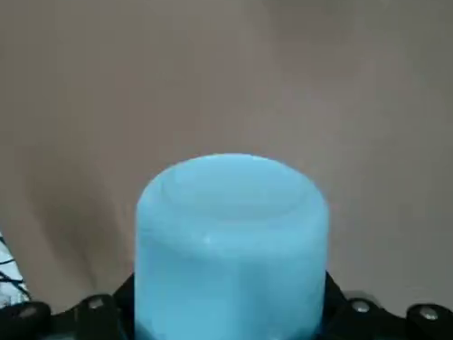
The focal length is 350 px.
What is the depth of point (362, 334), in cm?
8.9
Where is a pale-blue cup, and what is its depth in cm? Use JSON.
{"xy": [231, 226], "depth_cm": 8.3}
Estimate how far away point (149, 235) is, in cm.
8.7
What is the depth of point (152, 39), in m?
0.34
